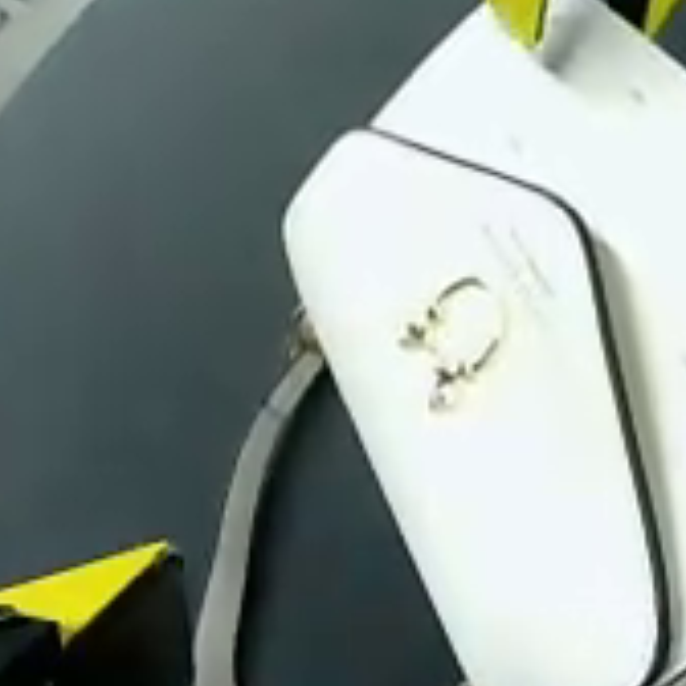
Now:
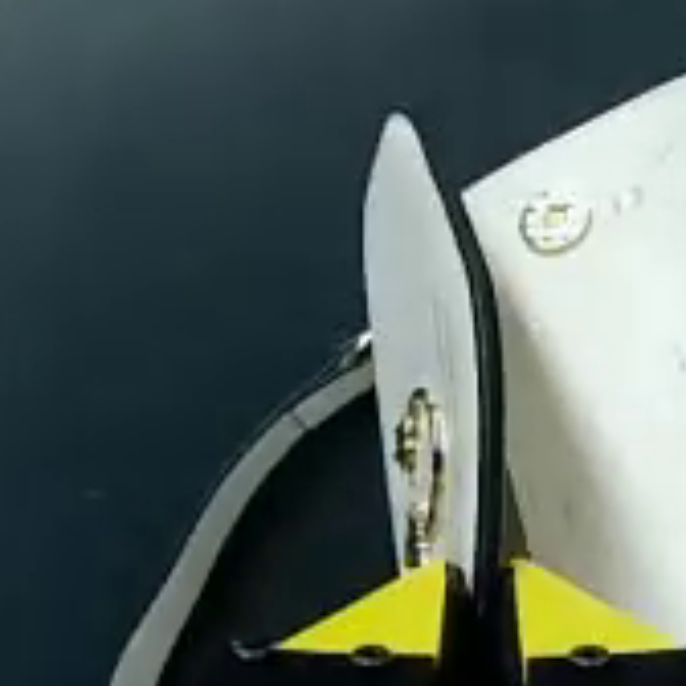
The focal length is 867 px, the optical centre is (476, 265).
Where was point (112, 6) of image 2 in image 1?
[81, 120]
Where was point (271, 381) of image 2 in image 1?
[250, 387]
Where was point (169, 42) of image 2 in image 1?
[130, 139]
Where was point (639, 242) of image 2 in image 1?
[435, 199]
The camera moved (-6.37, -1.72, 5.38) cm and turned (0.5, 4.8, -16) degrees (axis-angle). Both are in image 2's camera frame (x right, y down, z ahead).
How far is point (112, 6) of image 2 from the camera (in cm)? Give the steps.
In image 1: (81, 120)
Lens distortion: too large to triangulate
Depth: about 51.3 cm
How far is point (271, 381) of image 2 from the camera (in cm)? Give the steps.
In image 1: (250, 387)
Lens distortion: too large to triangulate
Depth: about 28.1 cm
